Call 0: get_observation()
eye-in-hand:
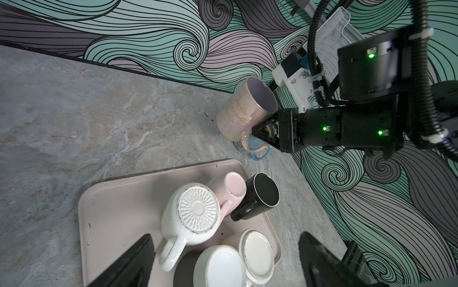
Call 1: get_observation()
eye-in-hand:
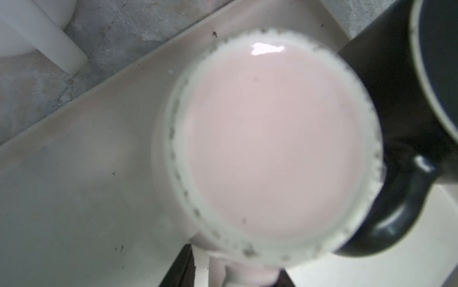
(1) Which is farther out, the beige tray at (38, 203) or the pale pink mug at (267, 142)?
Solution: beige tray
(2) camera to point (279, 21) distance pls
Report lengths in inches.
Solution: 6.7
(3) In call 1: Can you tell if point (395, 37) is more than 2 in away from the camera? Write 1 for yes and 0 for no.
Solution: 1
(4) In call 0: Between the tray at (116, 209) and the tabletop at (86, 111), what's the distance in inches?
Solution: 8.3
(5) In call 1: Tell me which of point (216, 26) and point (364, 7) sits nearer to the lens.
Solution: point (216, 26)
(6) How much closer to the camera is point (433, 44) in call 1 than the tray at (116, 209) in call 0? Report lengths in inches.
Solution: 8.5
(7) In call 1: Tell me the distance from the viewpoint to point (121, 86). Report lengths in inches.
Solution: 5.5
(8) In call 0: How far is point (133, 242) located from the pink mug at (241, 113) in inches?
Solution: 11.3
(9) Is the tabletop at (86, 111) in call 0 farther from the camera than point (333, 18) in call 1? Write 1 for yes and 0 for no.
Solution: 1
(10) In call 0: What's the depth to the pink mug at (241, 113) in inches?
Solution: 12.7
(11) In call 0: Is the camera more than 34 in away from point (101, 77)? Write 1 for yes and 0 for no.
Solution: 0
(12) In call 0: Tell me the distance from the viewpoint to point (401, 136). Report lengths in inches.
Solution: 7.5
